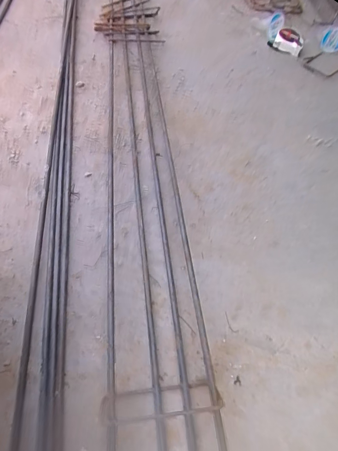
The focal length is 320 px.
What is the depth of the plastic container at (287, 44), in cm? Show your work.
Opposite edges: (275, 36), (302, 48)
Actual size ≈ 7.8 cm
Apparent size = √((302 - 275)² + (48 - 36)²) = 30 px
Depth = focal length · actual size / apparent size = 320 · 7.8 / 30 = 83.2 cm
